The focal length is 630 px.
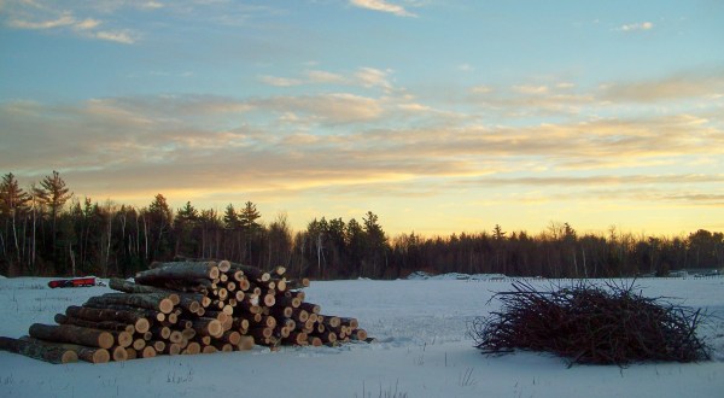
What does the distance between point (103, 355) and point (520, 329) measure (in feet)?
26.3

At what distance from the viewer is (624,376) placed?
32.4ft

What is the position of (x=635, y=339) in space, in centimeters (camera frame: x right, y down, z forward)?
(485, 249, 1123)

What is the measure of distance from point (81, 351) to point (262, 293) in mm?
4280

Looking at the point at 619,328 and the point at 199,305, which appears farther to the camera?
the point at 199,305

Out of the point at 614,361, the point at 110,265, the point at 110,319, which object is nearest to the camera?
the point at 614,361

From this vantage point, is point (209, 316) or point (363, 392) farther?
point (209, 316)

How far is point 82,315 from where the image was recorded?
13.9 m

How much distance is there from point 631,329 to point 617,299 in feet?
3.03

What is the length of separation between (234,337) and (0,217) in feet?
235

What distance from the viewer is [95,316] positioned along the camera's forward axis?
1352 centimetres

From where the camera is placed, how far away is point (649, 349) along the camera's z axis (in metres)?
11.2

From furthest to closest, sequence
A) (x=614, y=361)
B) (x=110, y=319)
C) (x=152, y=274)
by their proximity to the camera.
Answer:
(x=152, y=274), (x=110, y=319), (x=614, y=361)

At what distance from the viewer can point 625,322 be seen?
11.2m

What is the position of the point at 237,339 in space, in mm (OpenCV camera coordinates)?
(-2750, 3096, 13938)

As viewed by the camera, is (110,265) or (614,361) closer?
(614,361)

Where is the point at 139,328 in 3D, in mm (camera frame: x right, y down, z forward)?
(-4403, 2565, 12516)

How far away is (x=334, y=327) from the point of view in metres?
15.6

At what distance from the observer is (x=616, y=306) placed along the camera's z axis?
11.7 metres

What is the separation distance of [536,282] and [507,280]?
13.6 meters

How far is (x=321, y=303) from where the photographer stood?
105 ft

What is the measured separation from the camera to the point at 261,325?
14648 millimetres

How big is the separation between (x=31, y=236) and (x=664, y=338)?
75789mm
